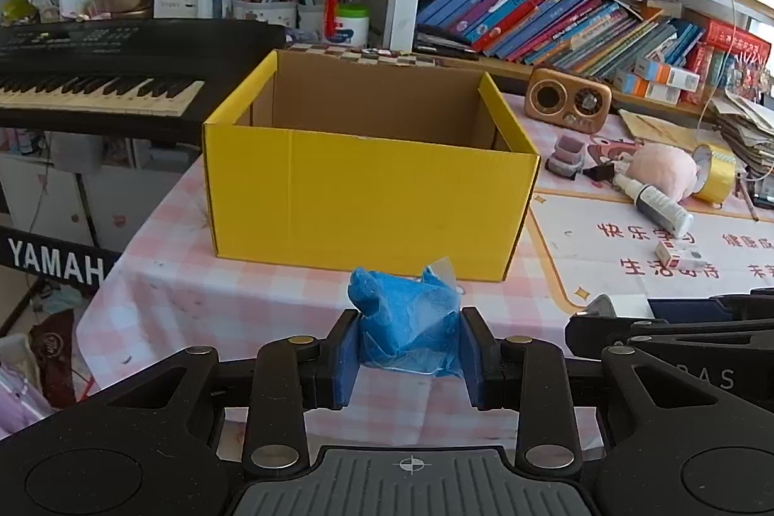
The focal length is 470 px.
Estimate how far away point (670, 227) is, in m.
0.49
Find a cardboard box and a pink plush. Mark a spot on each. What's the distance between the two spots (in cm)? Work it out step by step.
Cardboard box: pixel (334, 164), depth ≈ 31.9 cm
Pink plush: pixel (665, 167), depth ≈ 52.3 cm
Difference across the image ≈ 36.6 cm
Depth difference = 52.3 - 31.9 = 20.4 cm
Straight-line distance = √(difference across the image² + depth difference²) = √(36.6² + 20.4²) = 41.9 cm
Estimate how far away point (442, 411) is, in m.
0.41
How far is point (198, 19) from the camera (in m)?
0.79
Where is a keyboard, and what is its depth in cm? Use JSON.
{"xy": [156, 79], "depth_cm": 65.1}
